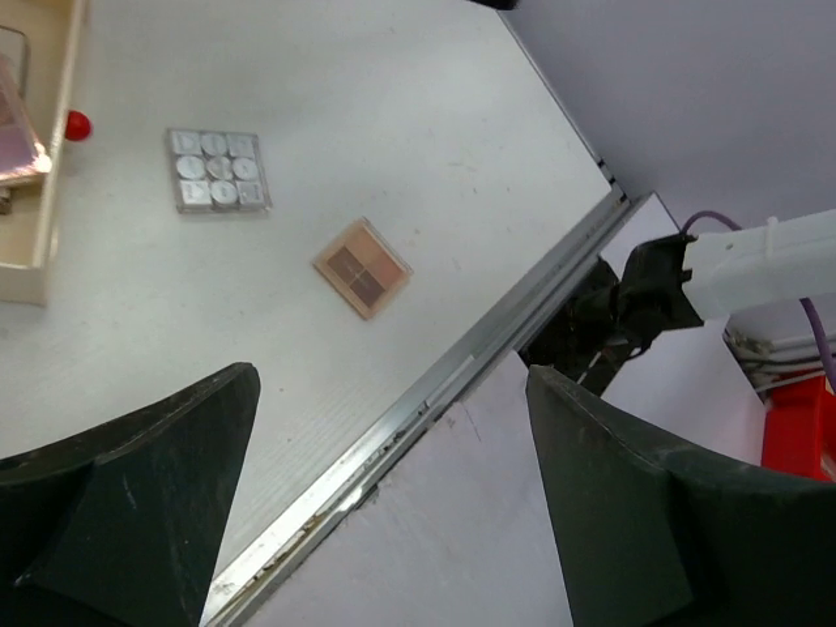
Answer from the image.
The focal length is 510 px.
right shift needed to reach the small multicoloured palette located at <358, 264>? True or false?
false
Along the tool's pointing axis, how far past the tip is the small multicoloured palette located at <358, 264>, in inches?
9.4 inches
